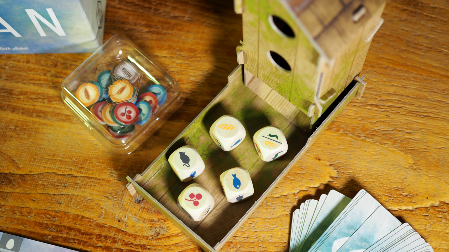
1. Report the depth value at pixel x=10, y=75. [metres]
0.332
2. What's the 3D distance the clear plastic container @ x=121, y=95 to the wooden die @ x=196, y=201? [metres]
0.080
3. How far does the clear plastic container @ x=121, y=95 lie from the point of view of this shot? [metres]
0.314
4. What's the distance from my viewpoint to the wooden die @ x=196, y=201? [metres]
0.278
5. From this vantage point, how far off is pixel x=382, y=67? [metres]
0.324
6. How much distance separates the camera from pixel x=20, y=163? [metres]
0.313
